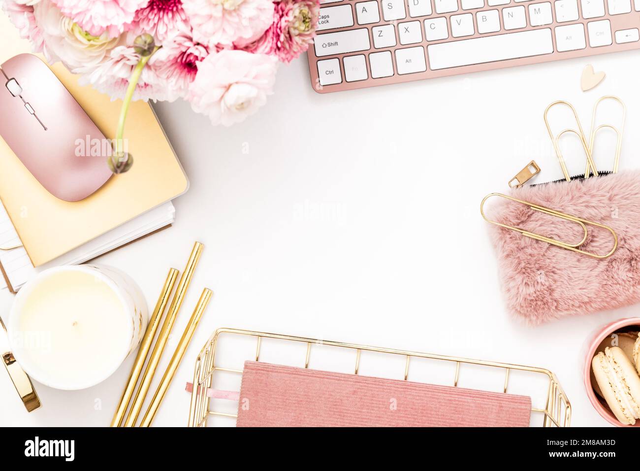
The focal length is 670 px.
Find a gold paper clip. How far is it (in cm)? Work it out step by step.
Pixel: (549, 239)
Edge pixels: (480, 204), (617, 247)
Size in pixels = sqrt((617 - 480)^2 + (247 - 204)^2) = 144 px
Physical size: about 9.8 cm
Distance = focal length * physical size / size in pixels = 670 * 9.8 / 144 = 45.6 cm
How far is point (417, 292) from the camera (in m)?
0.489
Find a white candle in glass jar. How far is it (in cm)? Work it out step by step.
Pixel: (76, 324)
Edge pixels: (14, 355), (141, 293)
Size in pixels = sqrt((141 - 14)^2 + (355 - 293)^2) = 141 px
Physical size: about 9.5 cm
Distance = focal length * physical size / size in pixels = 670 * 9.5 / 141 = 45.1 cm
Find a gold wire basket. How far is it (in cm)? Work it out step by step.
Pixel: (213, 369)
Edge pixels: (195, 369), (561, 387)
Size in pixels = sqrt((561 - 195)^2 + (387 - 369)^2) = 366 px
Physical size: about 26.3 cm
Distance = focal length * physical size / size in pixels = 670 * 26.3 / 366 = 48.1 cm
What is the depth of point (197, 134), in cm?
49.0
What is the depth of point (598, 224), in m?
0.455
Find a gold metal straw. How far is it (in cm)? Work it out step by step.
Pixel: (164, 334)
Edge pixels: (128, 425), (200, 243)
Size in pixels = sqrt((200 - 128)^2 + (425 - 243)^2) = 196 px
Physical size: about 14.1 cm
Distance = focal length * physical size / size in pixels = 670 * 14.1 / 196 = 48.2 cm
